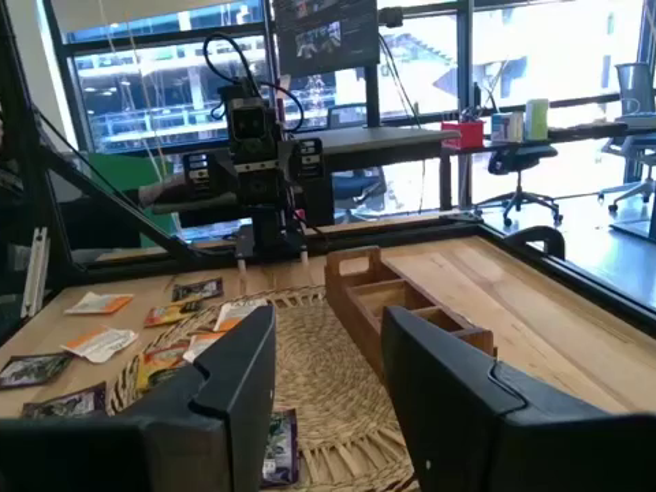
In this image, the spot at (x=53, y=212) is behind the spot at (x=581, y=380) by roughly 0.28 m.
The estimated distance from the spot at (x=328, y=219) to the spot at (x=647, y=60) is 4.02 m.
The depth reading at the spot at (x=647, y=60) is 3.80 m.
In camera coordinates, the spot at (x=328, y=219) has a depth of 1.10 m.
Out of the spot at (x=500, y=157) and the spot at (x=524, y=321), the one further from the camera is the spot at (x=500, y=157).
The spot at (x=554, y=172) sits 3.80 m from the camera.
